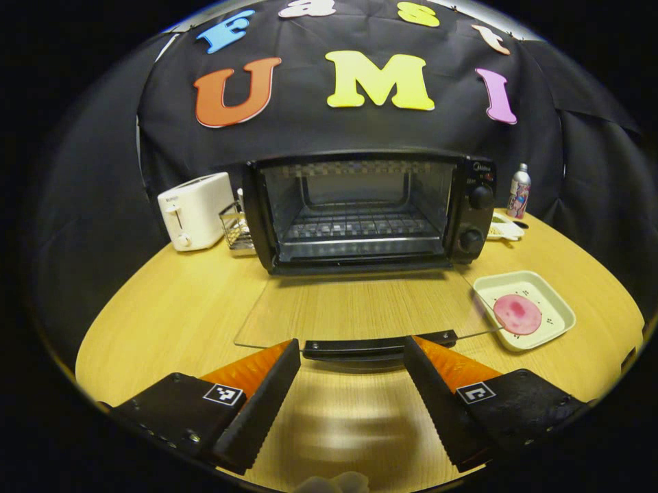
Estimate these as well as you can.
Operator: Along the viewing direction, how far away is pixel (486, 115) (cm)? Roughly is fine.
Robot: about 51 cm
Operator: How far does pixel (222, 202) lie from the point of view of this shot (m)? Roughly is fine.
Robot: about 0.53 m
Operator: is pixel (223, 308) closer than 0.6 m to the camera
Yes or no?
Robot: yes
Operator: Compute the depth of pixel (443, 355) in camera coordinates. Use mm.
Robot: about 102 mm
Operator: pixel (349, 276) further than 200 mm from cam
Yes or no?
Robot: yes
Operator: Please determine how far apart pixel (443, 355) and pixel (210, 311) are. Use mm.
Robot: about 320 mm
